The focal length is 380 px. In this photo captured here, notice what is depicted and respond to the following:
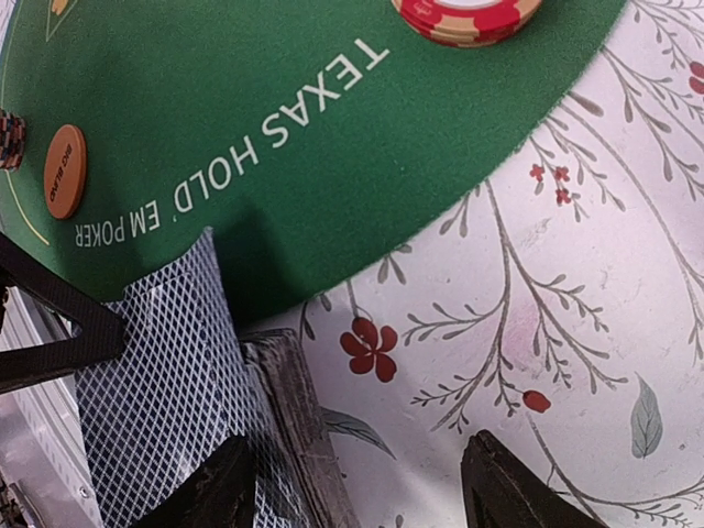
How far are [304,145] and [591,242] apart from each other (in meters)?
0.080

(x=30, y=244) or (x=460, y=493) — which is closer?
(x=460, y=493)

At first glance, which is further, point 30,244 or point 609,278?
point 30,244

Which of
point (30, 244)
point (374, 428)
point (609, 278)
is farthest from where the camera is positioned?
point (30, 244)

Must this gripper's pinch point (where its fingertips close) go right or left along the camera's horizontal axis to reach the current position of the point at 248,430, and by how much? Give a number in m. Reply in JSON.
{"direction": "left", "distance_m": 0.029}

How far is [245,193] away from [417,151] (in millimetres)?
53

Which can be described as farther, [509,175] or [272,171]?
[272,171]

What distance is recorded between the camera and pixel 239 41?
0.348ft

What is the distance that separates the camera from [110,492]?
0.092 m

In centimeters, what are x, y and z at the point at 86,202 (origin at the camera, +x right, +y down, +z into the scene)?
(-12.6, -2.8, 14.4)

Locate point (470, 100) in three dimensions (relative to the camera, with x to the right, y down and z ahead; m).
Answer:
(0.029, -0.040, 0.084)

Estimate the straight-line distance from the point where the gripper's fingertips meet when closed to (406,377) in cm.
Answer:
2.5

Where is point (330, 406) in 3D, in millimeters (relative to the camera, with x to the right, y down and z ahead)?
(-7, 44, 109)

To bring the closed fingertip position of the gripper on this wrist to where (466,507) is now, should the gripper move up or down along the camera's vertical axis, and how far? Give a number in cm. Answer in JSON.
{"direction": "down", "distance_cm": 2.2}

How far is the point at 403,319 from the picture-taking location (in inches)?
3.86

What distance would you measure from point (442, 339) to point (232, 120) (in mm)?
91

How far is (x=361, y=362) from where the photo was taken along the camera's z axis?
104 mm

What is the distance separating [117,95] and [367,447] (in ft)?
0.562

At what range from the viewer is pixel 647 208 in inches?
2.86

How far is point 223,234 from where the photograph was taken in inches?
4.48

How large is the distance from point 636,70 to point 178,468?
0.176 meters

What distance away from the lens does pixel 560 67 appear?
0.245ft

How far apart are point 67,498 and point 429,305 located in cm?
35.7

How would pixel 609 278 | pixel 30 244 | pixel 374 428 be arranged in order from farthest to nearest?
1. pixel 30 244
2. pixel 374 428
3. pixel 609 278

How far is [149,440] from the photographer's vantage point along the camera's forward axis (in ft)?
0.331

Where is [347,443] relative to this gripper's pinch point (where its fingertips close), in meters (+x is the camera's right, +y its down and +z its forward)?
(-0.004, 0.005, 0.015)

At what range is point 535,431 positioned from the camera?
8.7 cm
